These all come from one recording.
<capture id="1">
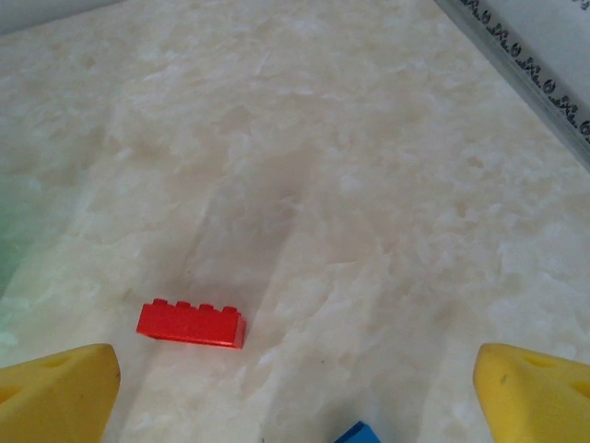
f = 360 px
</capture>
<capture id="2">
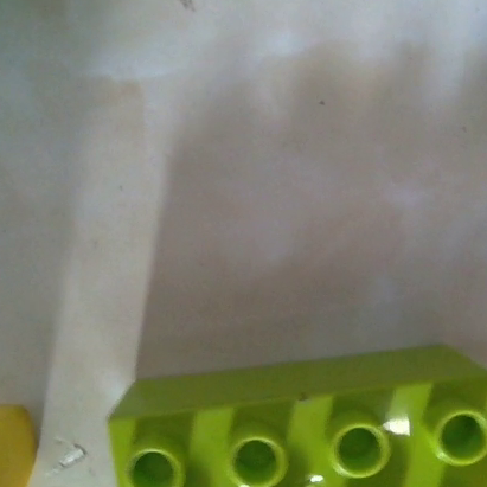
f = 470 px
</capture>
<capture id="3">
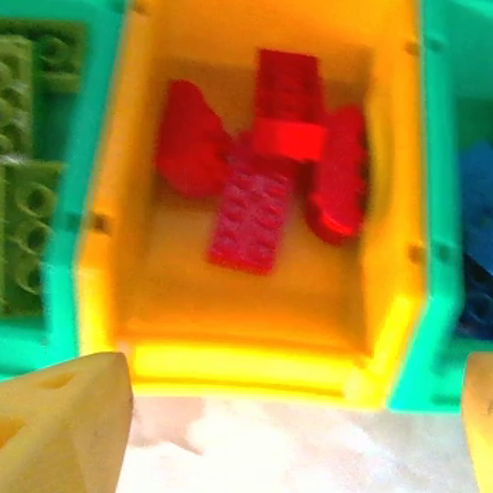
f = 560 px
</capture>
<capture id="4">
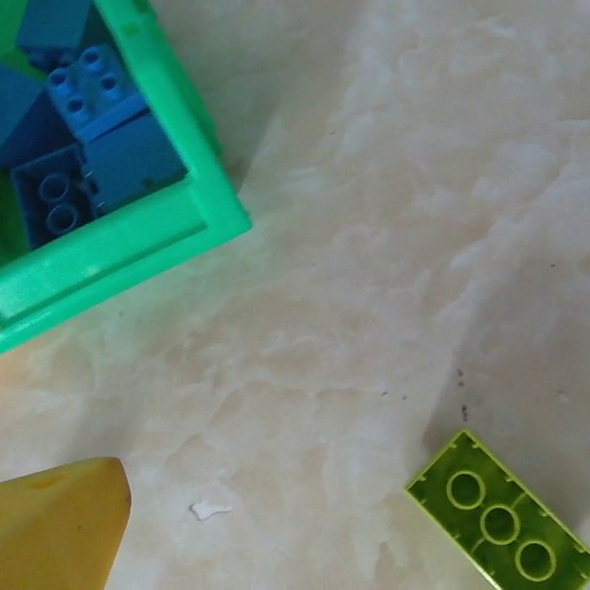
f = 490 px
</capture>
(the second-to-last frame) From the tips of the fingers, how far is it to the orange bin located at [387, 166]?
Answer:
156 mm.
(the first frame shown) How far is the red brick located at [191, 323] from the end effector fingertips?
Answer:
The fingertips are 153 mm from the red brick located at [191, 323].
